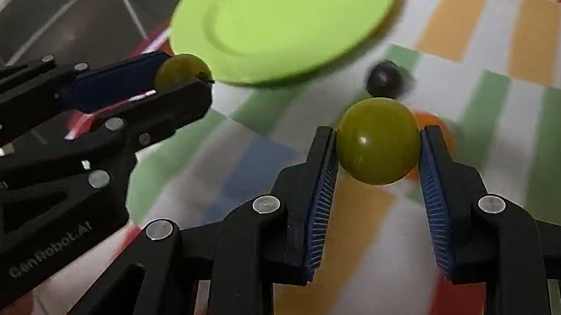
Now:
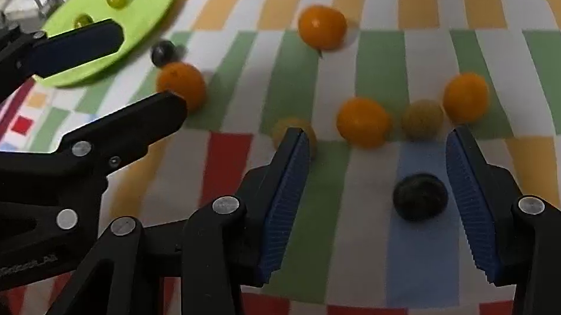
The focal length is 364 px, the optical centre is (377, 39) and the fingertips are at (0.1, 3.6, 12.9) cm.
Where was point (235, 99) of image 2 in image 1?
[488, 168]
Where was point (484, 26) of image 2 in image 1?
out of view
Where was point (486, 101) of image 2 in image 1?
out of view
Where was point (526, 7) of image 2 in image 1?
out of view
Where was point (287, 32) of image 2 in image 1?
[549, 89]
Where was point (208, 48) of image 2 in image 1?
[444, 84]
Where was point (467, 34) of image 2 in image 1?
out of view
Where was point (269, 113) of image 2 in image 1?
[531, 198]
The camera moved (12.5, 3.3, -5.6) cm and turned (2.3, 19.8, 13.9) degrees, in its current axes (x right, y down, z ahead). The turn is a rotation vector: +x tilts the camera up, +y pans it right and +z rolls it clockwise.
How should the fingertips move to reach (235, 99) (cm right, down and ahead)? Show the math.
In image 1: (488, 168)
Lens distortion: too large to triangulate
Estimated depth: about 26.7 cm
Right of the camera: about -11.2 cm
Down from the camera: about 4.7 cm
Offset = (right, down, depth) - fingertips = (-11.2, 4.7, 26.7) - (0.1, 3.6, 12.9) = (-11.3, 1.1, 13.8) cm
If I closed now, would that point be between the fingertips? no
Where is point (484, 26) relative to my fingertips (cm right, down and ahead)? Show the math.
In image 1: out of view, so can't triangulate
Estimated depth: about 32.2 cm
Right of the camera: about 9.8 cm
Down from the camera: about -1.2 cm
Offset = (right, down, depth) - fingertips = (9.8, -1.2, 32.2) - (0.1, 3.6, 12.9) = (9.7, -4.8, 19.3) cm
If I closed now, would that point be between the fingertips? no
